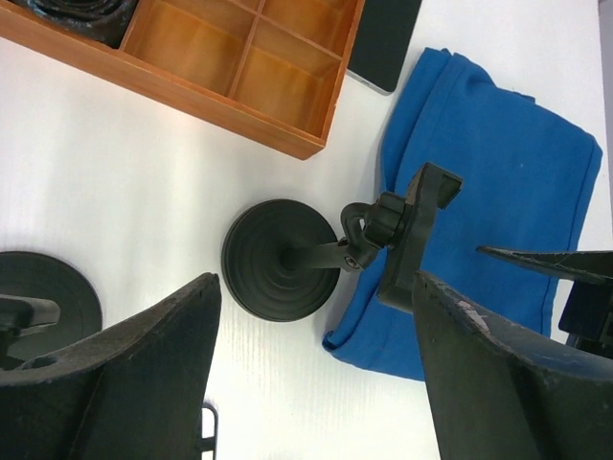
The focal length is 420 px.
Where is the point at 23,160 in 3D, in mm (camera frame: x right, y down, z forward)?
(-213, -52, 317)

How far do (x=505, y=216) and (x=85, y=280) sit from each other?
41.8 cm

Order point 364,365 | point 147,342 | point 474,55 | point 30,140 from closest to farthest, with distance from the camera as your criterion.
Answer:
point 147,342 → point 30,140 → point 364,365 → point 474,55

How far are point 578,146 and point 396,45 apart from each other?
0.826 feet

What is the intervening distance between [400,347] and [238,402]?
0.156 metres

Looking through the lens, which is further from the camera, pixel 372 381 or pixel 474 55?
pixel 474 55

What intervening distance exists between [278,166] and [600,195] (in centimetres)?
49.6

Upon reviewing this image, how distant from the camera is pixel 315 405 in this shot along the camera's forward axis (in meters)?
0.387

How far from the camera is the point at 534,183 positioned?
470 mm

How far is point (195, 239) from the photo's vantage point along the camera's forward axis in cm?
36.0

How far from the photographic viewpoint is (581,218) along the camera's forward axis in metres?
0.484

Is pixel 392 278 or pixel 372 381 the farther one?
pixel 372 381

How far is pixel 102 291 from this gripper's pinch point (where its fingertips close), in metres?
0.244

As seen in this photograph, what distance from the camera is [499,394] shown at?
0.076m

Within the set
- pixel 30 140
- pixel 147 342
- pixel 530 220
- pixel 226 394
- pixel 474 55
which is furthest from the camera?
pixel 474 55

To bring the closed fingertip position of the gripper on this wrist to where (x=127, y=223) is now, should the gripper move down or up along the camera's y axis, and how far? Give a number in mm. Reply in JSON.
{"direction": "up", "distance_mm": 24}

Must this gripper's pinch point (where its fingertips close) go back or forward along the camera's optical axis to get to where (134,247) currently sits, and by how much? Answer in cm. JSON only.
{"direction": "forward", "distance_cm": 19.1}

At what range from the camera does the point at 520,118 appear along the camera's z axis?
0.464m

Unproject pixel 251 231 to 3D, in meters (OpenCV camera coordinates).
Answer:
(-0.048, 0.001, 0.367)

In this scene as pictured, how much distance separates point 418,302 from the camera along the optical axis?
0.138 m

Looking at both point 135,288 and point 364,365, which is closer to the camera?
point 135,288

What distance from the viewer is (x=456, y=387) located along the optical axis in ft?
0.329

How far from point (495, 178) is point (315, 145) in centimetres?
22.2

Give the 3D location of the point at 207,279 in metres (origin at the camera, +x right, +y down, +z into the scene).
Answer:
(-0.032, 0.016, 0.137)

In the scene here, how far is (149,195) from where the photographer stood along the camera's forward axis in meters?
0.349

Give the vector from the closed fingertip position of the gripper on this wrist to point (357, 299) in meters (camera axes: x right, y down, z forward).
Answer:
(0.042, 0.042, 0.216)

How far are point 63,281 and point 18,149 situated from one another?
105mm
